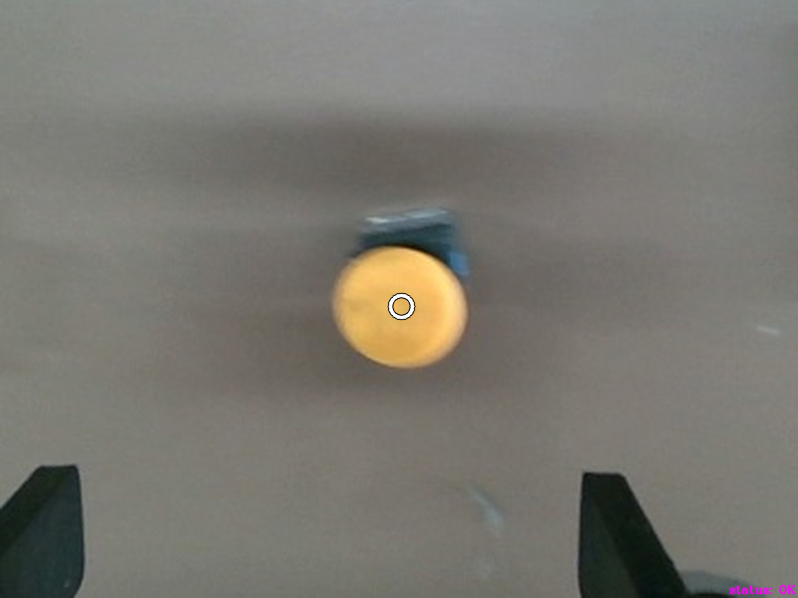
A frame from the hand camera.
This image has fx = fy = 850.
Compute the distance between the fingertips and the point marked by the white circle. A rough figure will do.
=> 11 centimetres
